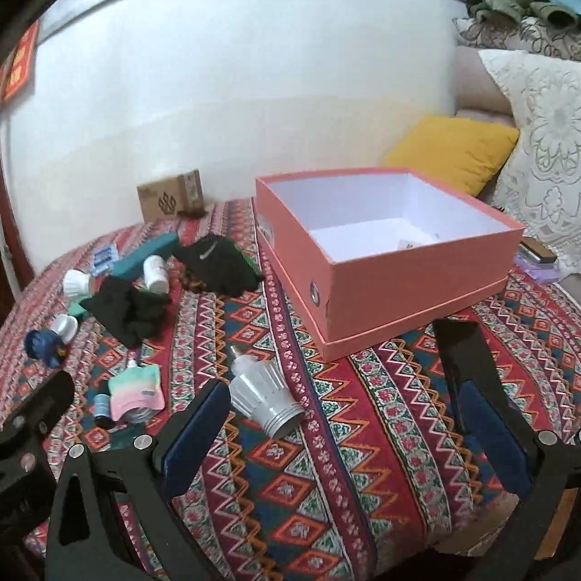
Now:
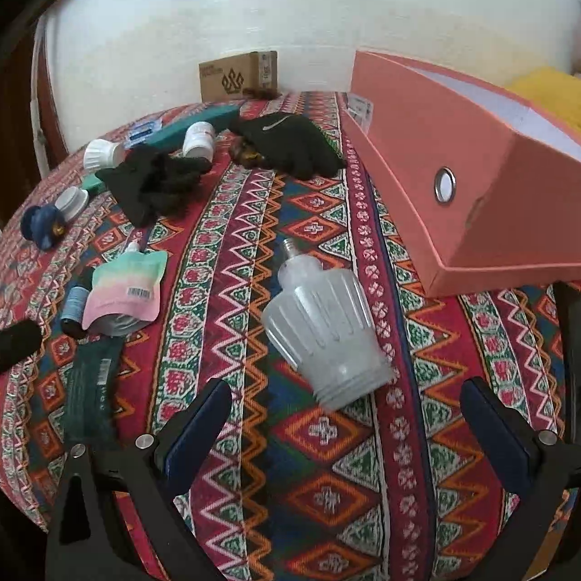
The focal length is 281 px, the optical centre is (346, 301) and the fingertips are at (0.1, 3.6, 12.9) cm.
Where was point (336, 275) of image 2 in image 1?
[260, 365]
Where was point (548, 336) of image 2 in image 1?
[426, 363]
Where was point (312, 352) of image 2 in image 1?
[255, 406]
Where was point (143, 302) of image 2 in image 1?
[151, 398]
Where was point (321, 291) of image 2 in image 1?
[253, 375]
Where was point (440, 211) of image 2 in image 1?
[316, 309]
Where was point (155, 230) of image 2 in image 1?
[143, 349]
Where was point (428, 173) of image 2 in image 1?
[307, 283]
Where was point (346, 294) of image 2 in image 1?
[266, 374]
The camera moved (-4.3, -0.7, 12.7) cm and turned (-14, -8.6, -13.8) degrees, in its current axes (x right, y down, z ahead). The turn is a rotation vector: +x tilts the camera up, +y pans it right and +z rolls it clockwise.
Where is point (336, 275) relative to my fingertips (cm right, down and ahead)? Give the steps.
In image 1: (260, 365)
Lens distortion: too large to triangulate
Depth by eye ≈ 15.2 cm
Right of the camera = (x - centre x) * depth / focal length = (336 - 346) * 15.2 / 281 = -0.5 cm
Down from the camera = (y - centre y) * depth / focal length = (275 - 301) * 15.2 / 281 = -1.4 cm
From the fingertips = (right, down, depth) - fingertips = (-0.5, -1.4, 15.2) - (0.1, 3.6, 12.9) = (-0.6, -5.0, 2.3) cm
Would the fingertips close on that exact spot? no
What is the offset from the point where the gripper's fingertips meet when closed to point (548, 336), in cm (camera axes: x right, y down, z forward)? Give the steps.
In image 1: (426, 363)
Lens distortion: too large to triangulate
Depth by eye ≈ 20.2 cm
Right of the camera ≈ 18.1 cm
Down from the camera ≈ 3.2 cm
From the fingertips = (right, down, depth) - fingertips = (18.1, 3.2, 20.2) - (0.1, 3.6, 12.9) = (18.0, -0.4, 7.3) cm
Would the fingertips close on that exact spot? no
